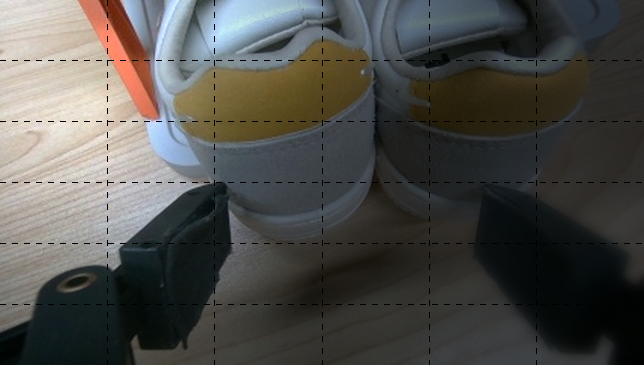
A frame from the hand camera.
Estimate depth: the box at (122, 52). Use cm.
13.1 cm.
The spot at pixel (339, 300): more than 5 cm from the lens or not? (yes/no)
Yes.
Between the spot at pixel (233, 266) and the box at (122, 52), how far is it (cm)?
9.7 cm.
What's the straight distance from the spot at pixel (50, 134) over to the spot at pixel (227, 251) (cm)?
13.6 cm.
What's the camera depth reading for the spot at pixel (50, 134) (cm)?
16.0 cm.
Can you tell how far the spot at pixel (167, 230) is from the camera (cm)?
6.7 cm.
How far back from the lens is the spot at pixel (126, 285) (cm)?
6.3 cm.
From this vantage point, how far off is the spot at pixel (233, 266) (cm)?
13.5 cm.
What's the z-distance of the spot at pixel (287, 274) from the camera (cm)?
13.3 cm.
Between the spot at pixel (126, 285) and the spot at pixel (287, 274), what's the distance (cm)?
7.6 cm.
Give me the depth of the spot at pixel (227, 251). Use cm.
8.7 cm.
